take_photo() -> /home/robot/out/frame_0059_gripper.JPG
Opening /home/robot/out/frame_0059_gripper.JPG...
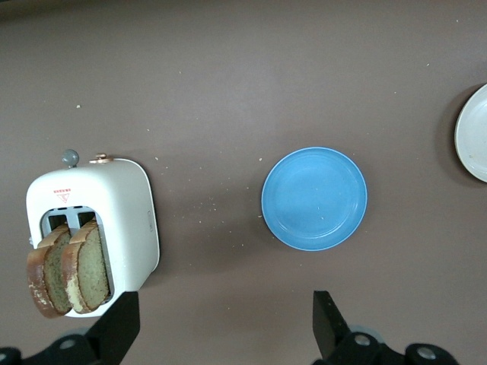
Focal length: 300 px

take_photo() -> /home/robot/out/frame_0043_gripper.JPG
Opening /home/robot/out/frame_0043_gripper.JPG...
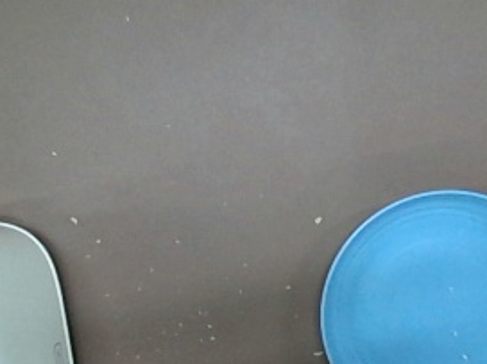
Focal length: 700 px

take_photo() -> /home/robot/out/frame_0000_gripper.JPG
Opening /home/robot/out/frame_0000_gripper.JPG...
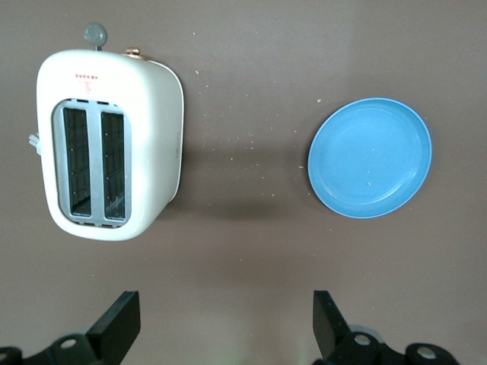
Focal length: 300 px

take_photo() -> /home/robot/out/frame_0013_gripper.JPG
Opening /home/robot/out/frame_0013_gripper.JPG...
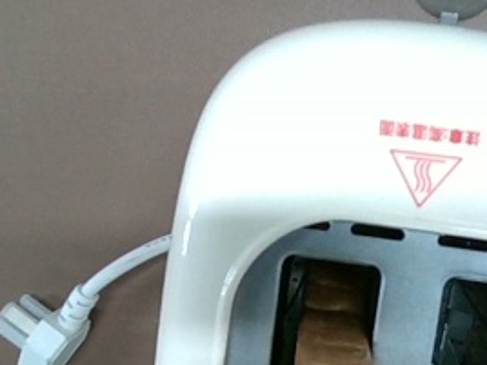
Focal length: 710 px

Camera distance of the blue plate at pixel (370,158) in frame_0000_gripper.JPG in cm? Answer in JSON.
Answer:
{"result_cm": 48.9}
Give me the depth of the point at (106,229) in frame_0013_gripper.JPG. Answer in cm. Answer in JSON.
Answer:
{"result_cm": 34.9}
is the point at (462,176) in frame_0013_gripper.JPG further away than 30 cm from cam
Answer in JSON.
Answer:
{"result": false}
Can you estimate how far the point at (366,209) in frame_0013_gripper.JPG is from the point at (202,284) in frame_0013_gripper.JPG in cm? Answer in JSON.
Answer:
{"result_cm": 4.5}
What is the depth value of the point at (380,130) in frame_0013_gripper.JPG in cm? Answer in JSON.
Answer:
{"result_cm": 16.7}
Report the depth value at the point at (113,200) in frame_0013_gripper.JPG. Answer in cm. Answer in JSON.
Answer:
{"result_cm": 34.8}
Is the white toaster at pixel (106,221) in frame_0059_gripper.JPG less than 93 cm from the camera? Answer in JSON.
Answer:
{"result": true}
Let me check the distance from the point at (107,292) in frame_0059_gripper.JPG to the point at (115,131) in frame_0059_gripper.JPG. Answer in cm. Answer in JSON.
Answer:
{"result_cm": 28.6}
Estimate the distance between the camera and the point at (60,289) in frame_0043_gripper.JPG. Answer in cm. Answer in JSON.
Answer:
{"result_cm": 56.1}
